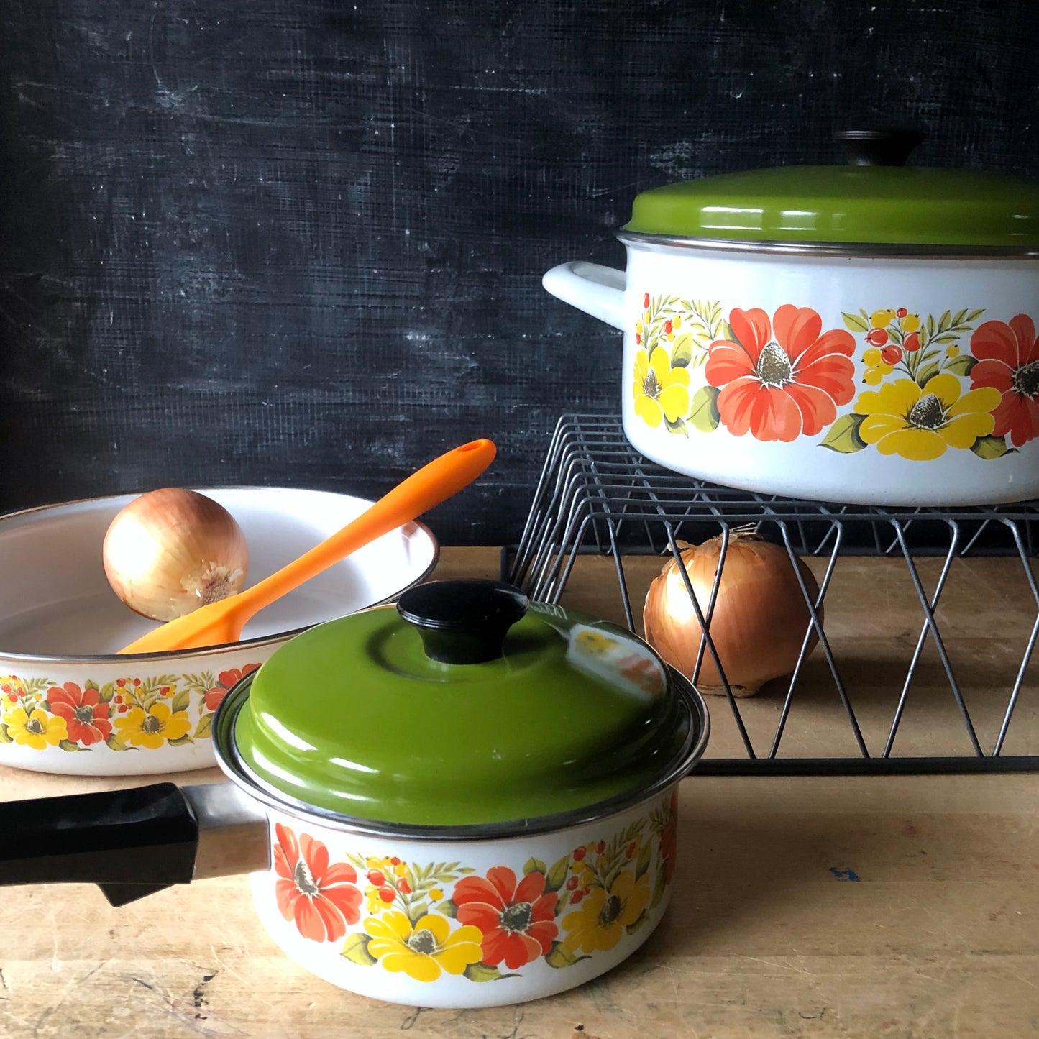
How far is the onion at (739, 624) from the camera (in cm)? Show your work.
Opposite edges: (642, 614), (810, 614)
Physical size parallel to the image plane ≈ 9.2 cm
Apparent size = 810 - 642 = 168 px
Focal length ≈ 1040 px
Depth = focal length · physical size / apparent size = 1040 · 9.2 / 168 = 57.0 cm
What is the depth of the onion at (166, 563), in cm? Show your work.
Opposite edges: (102, 555), (248, 555)
Physical size parallel to the image plane ≈ 8.7 cm
Apparent size = 248 - 102 = 146 px
Depth = focal length · physical size / apparent size = 1040 · 8.7 / 146 = 62.0 cm
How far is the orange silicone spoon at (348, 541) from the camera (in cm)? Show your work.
Opposite edges: (166, 652), (497, 451)
Physical size parallel to the image plane ≈ 23.9 cm
Apparent size = √((497 - 166)² + (652 - 451)²) = 387 px
Depth = focal length · physical size / apparent size = 1040 · 23.9 / 387 = 64.2 cm
